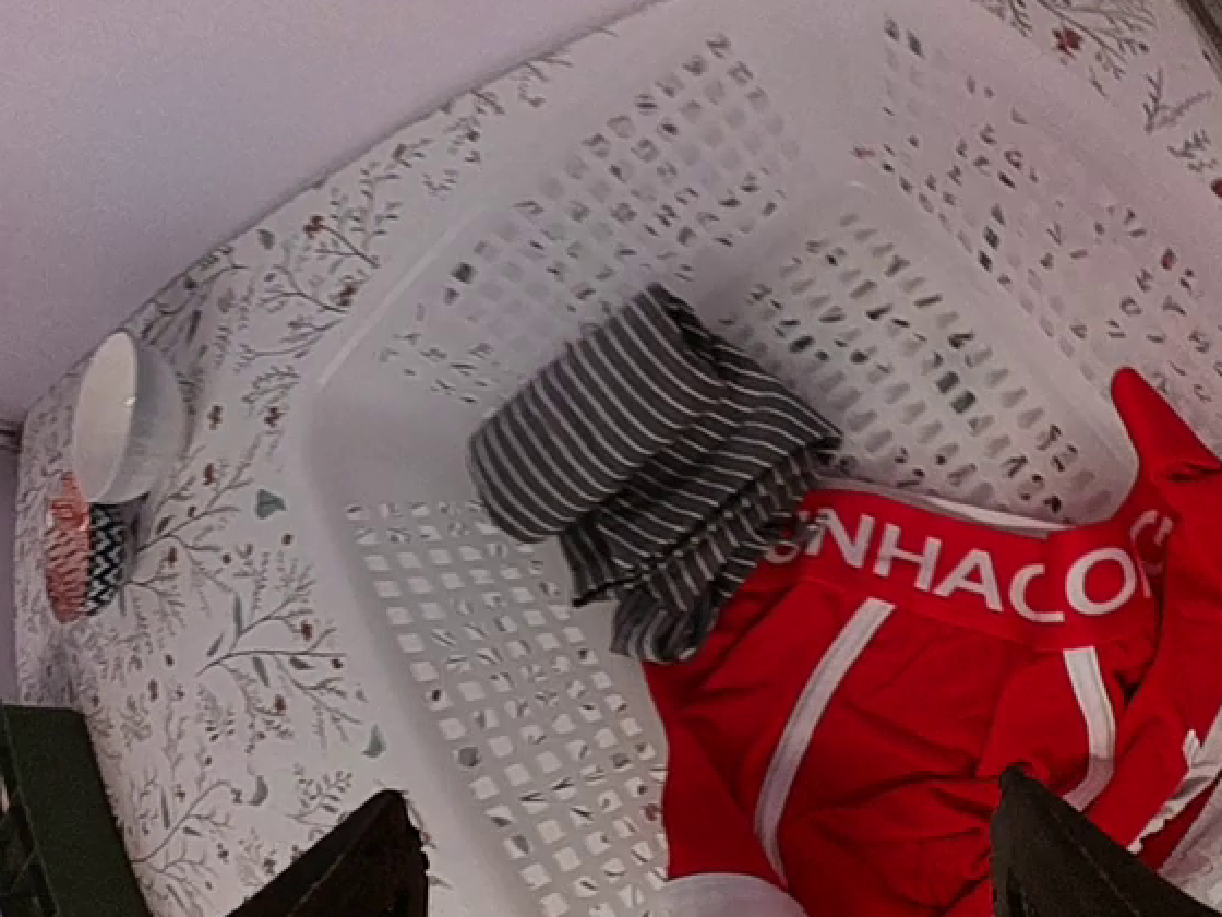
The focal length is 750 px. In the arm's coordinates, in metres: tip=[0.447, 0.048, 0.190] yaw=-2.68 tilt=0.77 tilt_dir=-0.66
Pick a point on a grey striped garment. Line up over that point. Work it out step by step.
Grey striped garment: pixel (655, 450)
Spot straight below the gripper: (882, 711)
Offset right in the image ≈ -0.069 m
Offset up in the image ≈ 0.089 m
Image right, in the arm's axes = (cos(yaw), sin(yaw)) = (cos(-2.68), sin(-2.68)) = (-0.895, -0.445)
Image up, in the arm's axes = (-sin(yaw), cos(yaw)) = (0.445, -0.895)
Move = offset right × image right + offset up × image up = -0.069 × (-0.895, -0.445) + 0.089 × (0.445, -0.895) = (0.101, -0.049) m
Goal = tip + move = (0.447, 0.048) + (0.101, -0.049) = (0.548, -0.001) m
Length of the move = √(0.101² + (-0.049)²) = 0.112 m
Lined up before the move (within 0.02 m)? 0.112 ≥ 0.02, so no
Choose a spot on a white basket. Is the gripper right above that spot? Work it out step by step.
White basket: pixel (882, 193)
Spot straight below the gripper: (882, 711)
Offset right in the image ≈ 0.015 m
Offset up in the image ≈ 0.187 m
Image right, in the arm's axes = (cos(yaw), sin(yaw)) = (cos(-2.68), sin(-2.68)) = (-0.895, -0.445)
Image up, in the arm's axes = (-sin(yaw), cos(yaw)) = (0.445, -0.895)
Move = offset right × image right + offset up × image up = 0.015 × (-0.895, -0.445) + 0.187 × (0.445, -0.895) = (0.070, -0.174) m
Goal = tip + move = (0.447, 0.048) + (0.070, -0.174) = (0.517, -0.126) m
Length of the move = √(0.070² + (-0.174)²) = 0.188 m
Lined up (within 0.02 m)? 0.188 ≥ 0.02, so no
